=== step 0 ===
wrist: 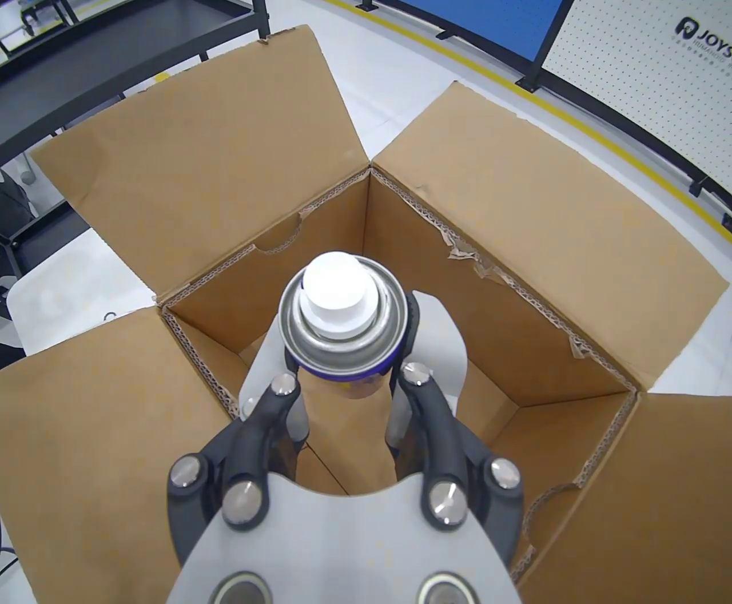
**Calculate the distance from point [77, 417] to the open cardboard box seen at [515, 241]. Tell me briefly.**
Roughly 0.319 m in a straight line.

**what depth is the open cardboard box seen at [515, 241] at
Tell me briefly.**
Around 0.223 m.

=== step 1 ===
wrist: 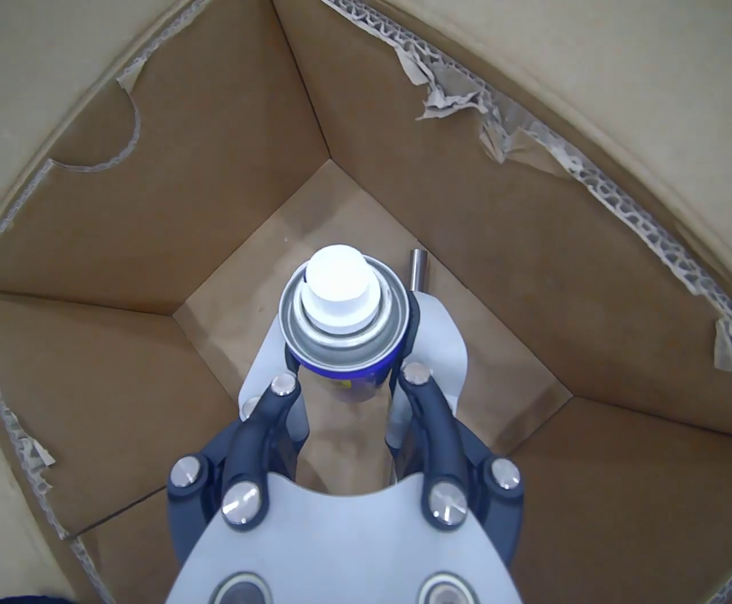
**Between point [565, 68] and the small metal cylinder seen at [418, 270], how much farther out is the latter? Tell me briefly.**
0.151 m behind.

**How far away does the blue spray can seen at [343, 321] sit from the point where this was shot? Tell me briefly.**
0.080 m or so.

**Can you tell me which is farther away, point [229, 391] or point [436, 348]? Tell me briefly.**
Point [229, 391] is deeper.

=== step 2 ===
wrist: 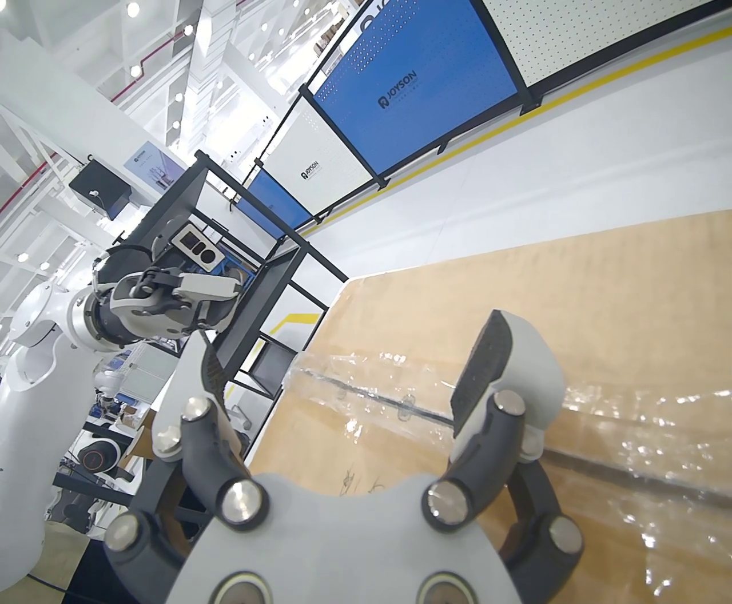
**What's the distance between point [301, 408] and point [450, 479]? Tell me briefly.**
It comes to 0.196 m.

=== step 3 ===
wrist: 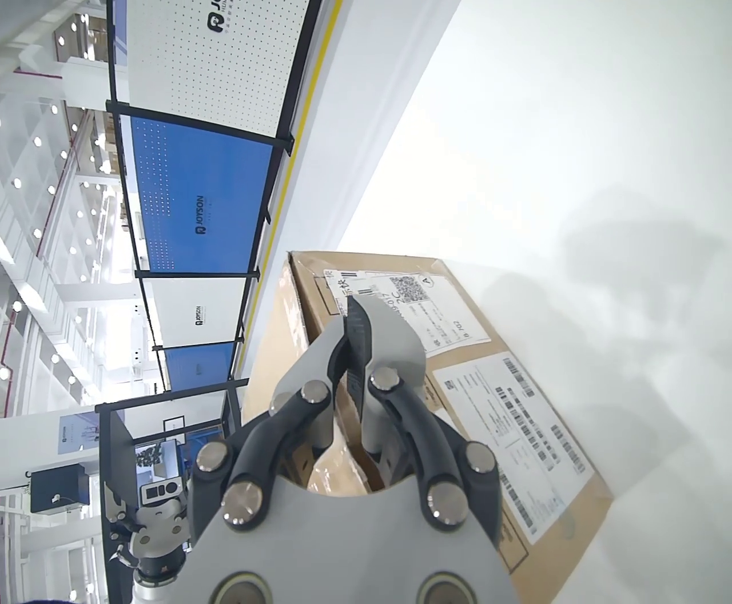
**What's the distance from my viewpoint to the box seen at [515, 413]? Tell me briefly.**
It's roughly 0.181 m from the lens.

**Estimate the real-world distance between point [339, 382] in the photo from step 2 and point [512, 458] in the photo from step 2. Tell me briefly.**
About 0.161 m, straight-line.

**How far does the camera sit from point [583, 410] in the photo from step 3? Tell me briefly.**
It's 0.193 m away.

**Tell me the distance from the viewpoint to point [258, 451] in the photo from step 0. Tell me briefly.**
About 0.065 m.

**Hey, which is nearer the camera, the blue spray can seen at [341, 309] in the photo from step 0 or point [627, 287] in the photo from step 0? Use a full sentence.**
The blue spray can seen at [341, 309] in the photo from step 0 is nearer the lens.

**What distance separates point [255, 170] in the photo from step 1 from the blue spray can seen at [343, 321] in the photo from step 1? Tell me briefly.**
roughly 0.179 m

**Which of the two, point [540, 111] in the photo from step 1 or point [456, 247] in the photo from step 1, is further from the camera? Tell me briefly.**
I'd go with point [456, 247] in the photo from step 1.

